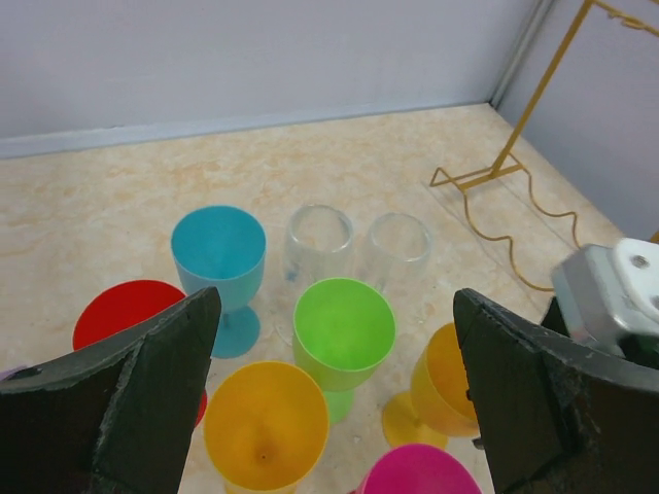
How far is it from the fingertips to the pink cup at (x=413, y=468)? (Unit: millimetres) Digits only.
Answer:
202
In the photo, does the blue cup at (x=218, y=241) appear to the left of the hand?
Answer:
yes
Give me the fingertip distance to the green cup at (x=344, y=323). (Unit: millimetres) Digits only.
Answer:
240
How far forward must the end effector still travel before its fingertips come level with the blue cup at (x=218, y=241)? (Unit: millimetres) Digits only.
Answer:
180
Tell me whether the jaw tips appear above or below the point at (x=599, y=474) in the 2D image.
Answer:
above
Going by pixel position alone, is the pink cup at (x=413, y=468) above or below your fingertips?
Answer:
below
